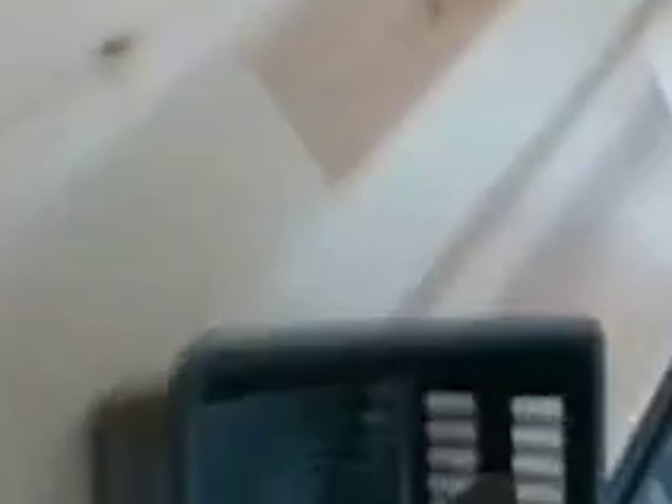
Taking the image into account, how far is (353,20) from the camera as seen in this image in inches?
10.33

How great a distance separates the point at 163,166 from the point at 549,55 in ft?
0.465

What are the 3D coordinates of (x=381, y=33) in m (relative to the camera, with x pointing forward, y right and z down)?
(0.268, 0.013, -0.055)

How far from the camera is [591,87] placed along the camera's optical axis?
33.0cm

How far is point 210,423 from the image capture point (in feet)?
0.708

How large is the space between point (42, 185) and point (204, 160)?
3.6cm

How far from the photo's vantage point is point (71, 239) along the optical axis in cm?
21.3

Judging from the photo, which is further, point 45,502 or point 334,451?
point 334,451

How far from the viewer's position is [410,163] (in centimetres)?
27.3

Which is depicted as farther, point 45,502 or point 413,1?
point 413,1

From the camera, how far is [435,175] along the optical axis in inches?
11.01

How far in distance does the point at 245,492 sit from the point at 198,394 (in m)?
0.027

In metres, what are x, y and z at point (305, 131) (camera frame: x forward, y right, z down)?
(0.251, -0.006, -0.028)

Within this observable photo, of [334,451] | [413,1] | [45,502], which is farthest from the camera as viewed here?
[413,1]

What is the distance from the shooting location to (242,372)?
0.718 ft

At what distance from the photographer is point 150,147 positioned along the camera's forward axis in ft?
0.734

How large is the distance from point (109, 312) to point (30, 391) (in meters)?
0.022

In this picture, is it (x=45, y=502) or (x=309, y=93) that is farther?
(x=309, y=93)

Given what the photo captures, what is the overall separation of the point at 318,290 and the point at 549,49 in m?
0.119

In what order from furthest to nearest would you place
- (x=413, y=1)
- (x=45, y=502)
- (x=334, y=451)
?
1. (x=413, y=1)
2. (x=334, y=451)
3. (x=45, y=502)

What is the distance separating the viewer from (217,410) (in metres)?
0.217

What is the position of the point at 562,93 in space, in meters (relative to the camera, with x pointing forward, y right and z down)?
(0.319, 0.071, -0.049)

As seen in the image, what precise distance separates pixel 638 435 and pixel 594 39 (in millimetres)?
134
